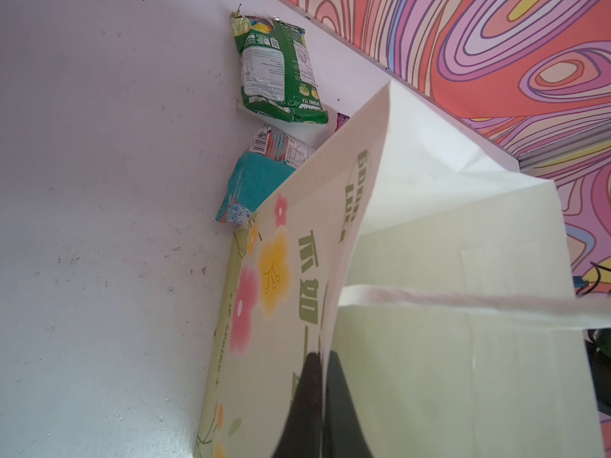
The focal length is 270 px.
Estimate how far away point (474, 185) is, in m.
0.153
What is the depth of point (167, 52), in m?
0.321
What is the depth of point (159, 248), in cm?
27.4
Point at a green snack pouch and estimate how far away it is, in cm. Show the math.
Location: (280, 94)
Opposite edges: (271, 18), (287, 121)
Apparent size = sqrt((287 - 271)^2 + (121 - 18)^2) = 104 px
Actual size ≈ 13.4 cm
Distance from the camera = focal length * actual size / apparent size = 270 * 13.4 / 104 = 34.8 cm
